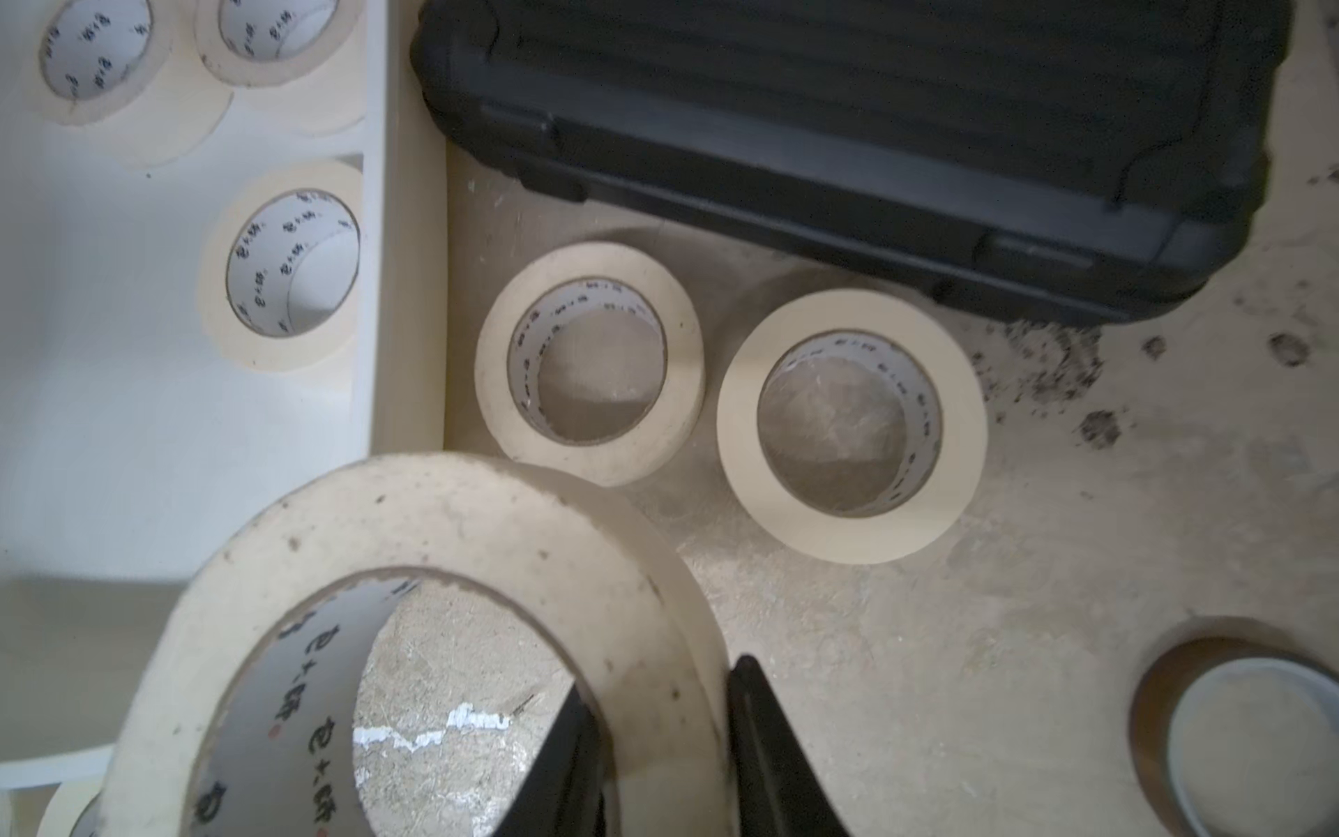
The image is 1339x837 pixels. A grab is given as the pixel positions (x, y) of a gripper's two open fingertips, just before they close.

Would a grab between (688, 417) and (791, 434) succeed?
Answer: No

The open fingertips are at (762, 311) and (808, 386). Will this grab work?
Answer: Yes

